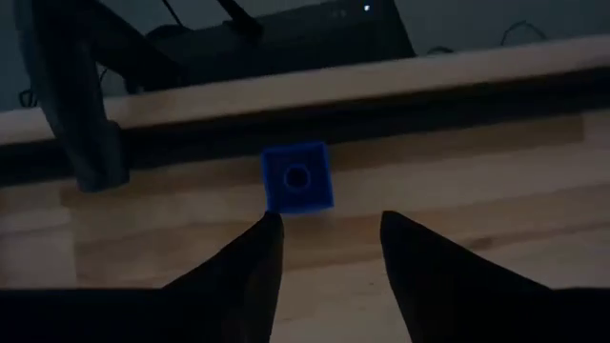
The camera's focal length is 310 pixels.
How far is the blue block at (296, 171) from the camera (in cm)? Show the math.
True span: about 3.3 cm
Edge pixels: (293, 145), (301, 212)
Apparent span = sqrt((301 - 293)^2 + (212 - 145)^2) = 67 px
Distance = focal length * true span / apparent span = 310 * 3.3 / 67 = 15.3 cm
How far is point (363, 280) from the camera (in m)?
0.170
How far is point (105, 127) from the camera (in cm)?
14.2
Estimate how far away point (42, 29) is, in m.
0.123
